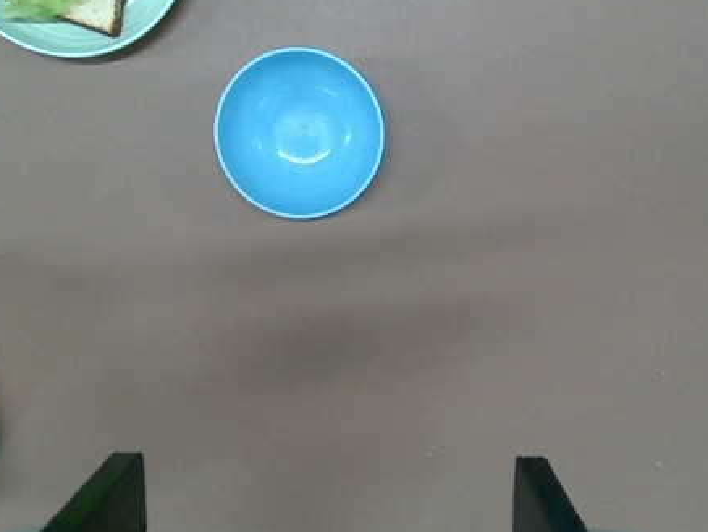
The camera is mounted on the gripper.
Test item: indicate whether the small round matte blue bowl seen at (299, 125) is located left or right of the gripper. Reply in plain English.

To line up with the small round matte blue bowl seen at (299, 125), the gripper must shift left.

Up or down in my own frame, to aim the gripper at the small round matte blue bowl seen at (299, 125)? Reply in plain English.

In the tool frame, the vertical direction toward the small round matte blue bowl seen at (299, 125) is up.

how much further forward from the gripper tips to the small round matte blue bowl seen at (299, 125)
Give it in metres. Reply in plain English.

Along the gripper's pointing direction, the small round matte blue bowl seen at (299, 125) lies ahead of the fingertips by 0.38 m.

